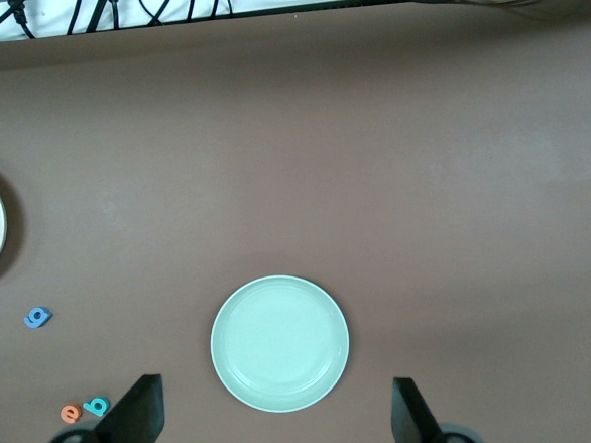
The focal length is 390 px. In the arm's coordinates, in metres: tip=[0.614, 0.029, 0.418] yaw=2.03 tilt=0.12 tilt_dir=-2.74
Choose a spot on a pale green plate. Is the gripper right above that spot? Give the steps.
Pale green plate: at (278, 337)
Where the gripper would land: (295, 285)
Offset right in the image ≈ -0.026 m
Offset up in the image ≈ -0.077 m
Image right, in the arm's axes = (cos(yaw), sin(yaw)) = (cos(2.03), sin(2.03)) = (-0.443, 0.896)
Image up, in the arm's axes = (-sin(yaw), cos(yaw)) = (-0.896, -0.443)
Move = offset right × image right + offset up × image up = -0.026 × (-0.443, 0.896) + (-0.077) × (-0.896, -0.443) = (0.081, 0.011) m
Target = tip + move = (0.614, 0.029) + (0.081, 0.011) = (0.695, 0.040) m
Distance to move = √(0.081² + 0.011²) = 0.082 m
Lined up (within 0.02 m)? 0.082 ≥ 0.02, so no
